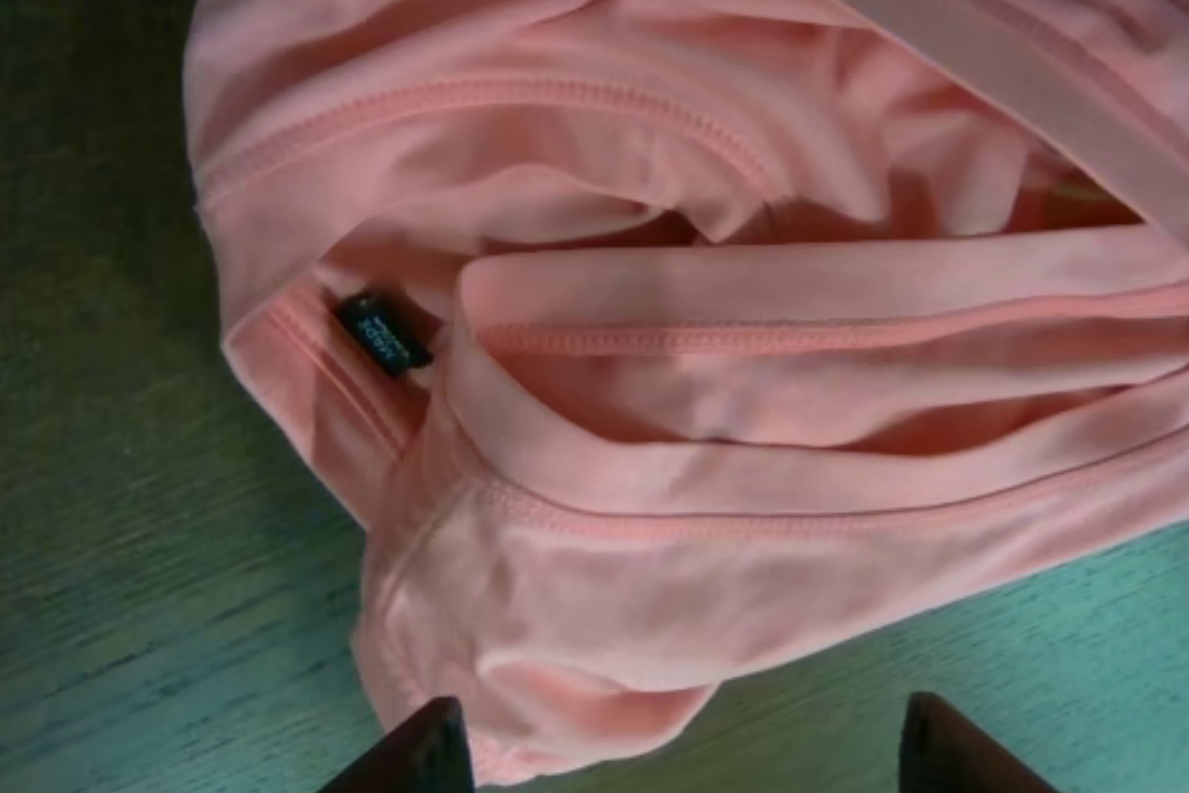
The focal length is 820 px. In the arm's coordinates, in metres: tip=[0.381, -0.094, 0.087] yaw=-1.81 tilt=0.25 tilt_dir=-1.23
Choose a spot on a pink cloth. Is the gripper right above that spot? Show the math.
Pink cloth: pixel (910, 284)
Spot straight below the gripper: (615, 517)
Gap right in the picture ≈ 0.061 m
Gap up in the picture ≈ 0.042 m
Picture right, in the arm's axes = (cos(yaw), sin(yaw)) = (cos(-1.81), sin(-1.81)) = (-0.237, -0.972)
Picture up, in the arm's axes = (-sin(yaw), cos(yaw)) = (0.972, -0.237)
Move = gap right · picture right + gap up · picture up = 0.061 · (-0.237, -0.972) + 0.042 · (0.972, -0.237) = (0.026, -0.069) m
New position = tip + move = (0.381, -0.094) + (0.026, -0.069) = (0.407, -0.163) m
Distance to move = √(0.026² + (-0.069)²) = 0.074 m
Lined up (within 0.02 m)? 0.074 ≥ 0.02, so no
